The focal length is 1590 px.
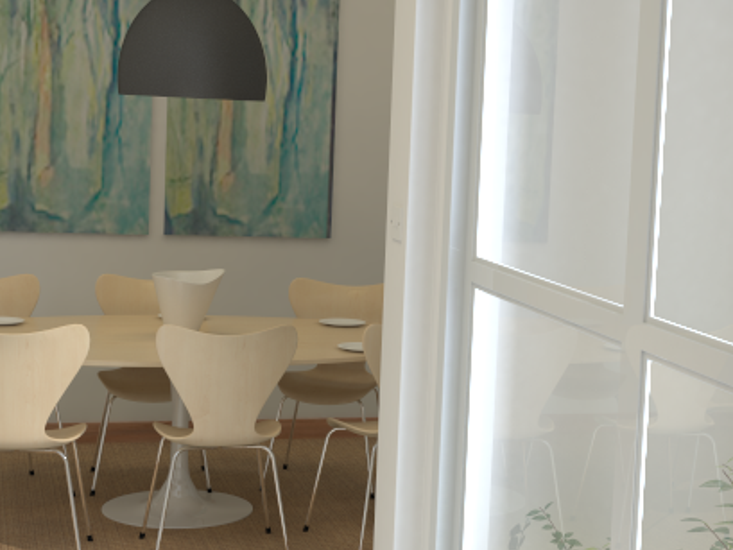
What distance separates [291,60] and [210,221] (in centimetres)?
89

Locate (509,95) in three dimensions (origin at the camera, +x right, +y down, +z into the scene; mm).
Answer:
(407, -509, 4480)

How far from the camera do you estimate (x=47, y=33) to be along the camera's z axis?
766 cm

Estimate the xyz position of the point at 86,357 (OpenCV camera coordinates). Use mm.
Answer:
(-1035, 307, 6052)

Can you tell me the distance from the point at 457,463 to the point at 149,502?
178 cm

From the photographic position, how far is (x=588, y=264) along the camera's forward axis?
153 inches

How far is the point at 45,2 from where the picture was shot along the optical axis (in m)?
7.64

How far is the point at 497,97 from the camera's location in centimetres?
459

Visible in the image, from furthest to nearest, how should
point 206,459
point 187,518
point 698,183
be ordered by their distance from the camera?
1. point 206,459
2. point 187,518
3. point 698,183

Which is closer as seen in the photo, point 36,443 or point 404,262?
point 404,262

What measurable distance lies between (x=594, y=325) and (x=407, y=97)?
1400mm

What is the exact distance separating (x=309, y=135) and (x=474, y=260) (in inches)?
132

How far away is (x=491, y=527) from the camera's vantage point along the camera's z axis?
4.59m

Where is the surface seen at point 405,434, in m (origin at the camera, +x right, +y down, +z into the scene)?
(0.13, 0.50, 5.02)

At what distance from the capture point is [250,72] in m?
6.36

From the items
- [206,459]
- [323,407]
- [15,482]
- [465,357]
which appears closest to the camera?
[465,357]

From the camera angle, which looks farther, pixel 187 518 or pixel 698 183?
pixel 187 518

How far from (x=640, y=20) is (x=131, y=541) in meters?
3.47

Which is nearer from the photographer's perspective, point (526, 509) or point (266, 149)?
point (526, 509)

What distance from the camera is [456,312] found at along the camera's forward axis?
4850 mm

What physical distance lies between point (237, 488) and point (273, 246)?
143cm

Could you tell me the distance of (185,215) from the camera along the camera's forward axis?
25.9 feet

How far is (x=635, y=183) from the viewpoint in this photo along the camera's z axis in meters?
3.57
